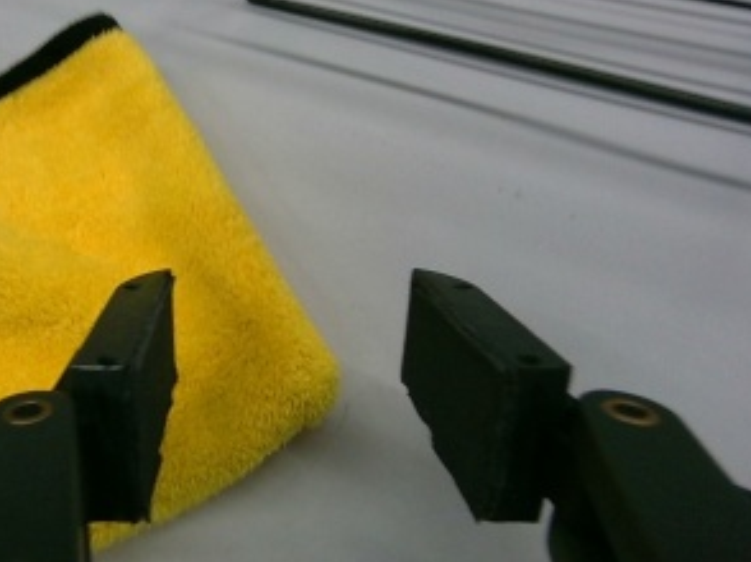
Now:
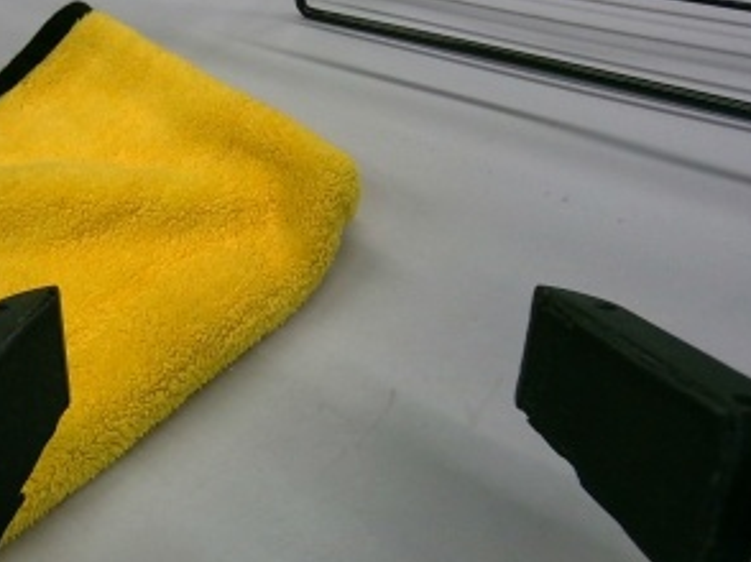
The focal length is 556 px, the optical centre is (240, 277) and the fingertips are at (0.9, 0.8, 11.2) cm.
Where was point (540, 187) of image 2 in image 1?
[495, 184]
